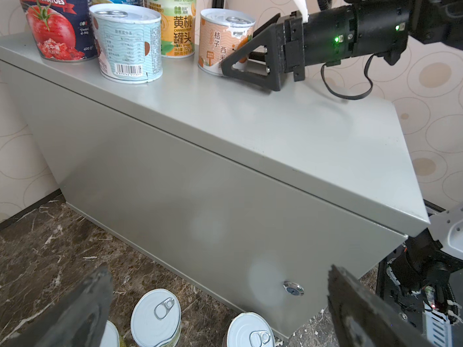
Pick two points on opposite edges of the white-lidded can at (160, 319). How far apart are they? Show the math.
Real size ≈ 7.5 cm
Endpoints: (131, 319), (180, 319)
Size in the image = 180 − 131 = 49 px
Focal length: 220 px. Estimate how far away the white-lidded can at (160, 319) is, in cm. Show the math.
Depth = focal length × real size ÷ size in the image = 220 × 7.5 ÷ 49 = 33.7 cm
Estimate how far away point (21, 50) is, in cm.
28.5
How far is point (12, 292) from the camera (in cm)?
39.3
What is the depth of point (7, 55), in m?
0.290
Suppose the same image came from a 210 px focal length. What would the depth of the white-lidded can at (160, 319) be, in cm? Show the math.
Depth = focal length × real size ÷ size in the image = 210 × 7.5 ÷ 49 = 32.1 cm
